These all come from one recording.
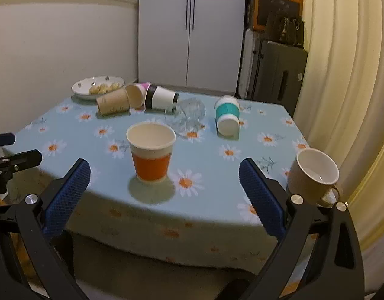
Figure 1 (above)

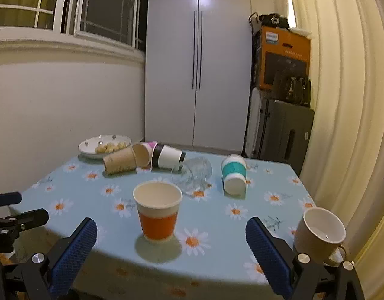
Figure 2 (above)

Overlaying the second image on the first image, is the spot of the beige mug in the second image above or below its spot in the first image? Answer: Below.
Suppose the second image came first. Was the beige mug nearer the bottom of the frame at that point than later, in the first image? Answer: Yes.
